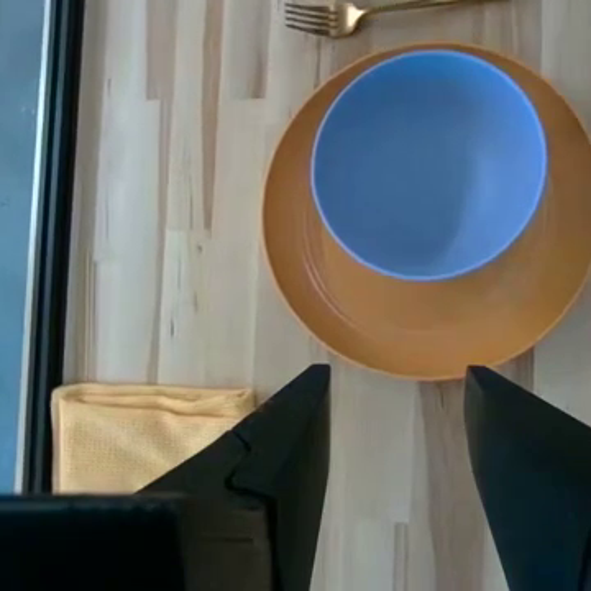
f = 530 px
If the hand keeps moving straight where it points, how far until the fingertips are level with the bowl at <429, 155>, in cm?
30.3

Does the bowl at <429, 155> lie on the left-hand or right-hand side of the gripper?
right

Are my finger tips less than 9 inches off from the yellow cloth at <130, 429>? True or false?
false

